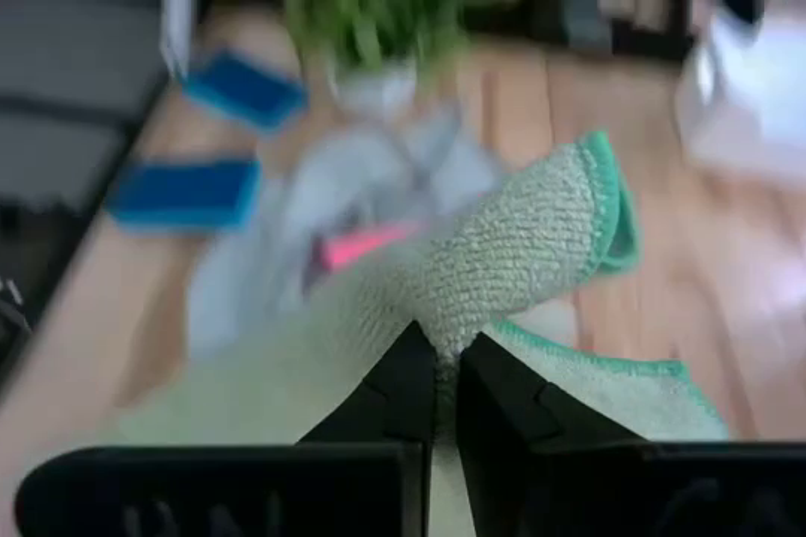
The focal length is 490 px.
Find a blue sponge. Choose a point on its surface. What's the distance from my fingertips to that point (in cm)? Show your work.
Where the fingertips would meet: pixel (450, 345), depth: about 10.9 cm
Blue sponge: pixel (191, 196), depth: about 37.2 cm
Forward = object depth - fingertip depth = 37.2 - 10.9 = 26.3 cm
Right of the fingertips: about -17.3 cm
Down from the fingertips: about -7.0 cm
Straight-line distance = sqrt(forward^2 + right^2 + down^2) = sqrt(26.3^2 + (-17.3)^2 + (-7.0)^2) = 32.2 cm
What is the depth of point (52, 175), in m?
0.40
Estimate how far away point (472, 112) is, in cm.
48.5
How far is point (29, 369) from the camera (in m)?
0.31
